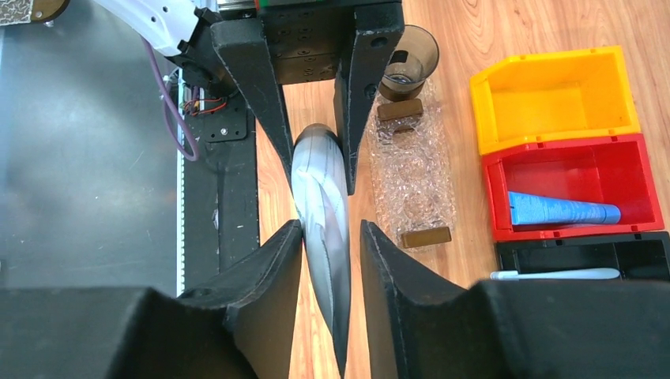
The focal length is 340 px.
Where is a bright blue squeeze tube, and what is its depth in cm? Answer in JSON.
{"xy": [562, 212], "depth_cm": 44.2}
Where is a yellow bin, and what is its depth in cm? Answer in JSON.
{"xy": [546, 64], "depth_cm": 45.4}
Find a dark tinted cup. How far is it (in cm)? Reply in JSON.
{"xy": [406, 55], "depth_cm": 48.2}
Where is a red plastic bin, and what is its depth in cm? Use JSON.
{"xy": [493, 190], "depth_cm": 46.4}
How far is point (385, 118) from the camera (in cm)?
44.3
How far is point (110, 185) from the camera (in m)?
0.552
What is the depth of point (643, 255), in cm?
41.9
